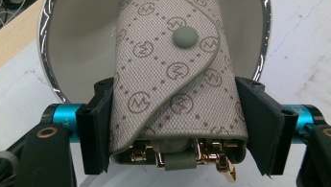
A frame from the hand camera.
Between the surface at [261, 5] and the beige patterned key pouch at [176, 82], the distance is 0.070 m.
The distance from the camera to the beige patterned key pouch at [176, 82] is 0.088 m.
The surface at [150, 138] is at a depth of 0.085 m.
The surface at [111, 23] has a depth from the camera of 0.149 m.
The surface at [0, 84] sits 0.218 m from the camera.
From the viewpoint of this photo, the surface at [261, 5] is 0.114 m away.
Judging by eye, the surface at [206, 134] is 0.085 m from the camera.
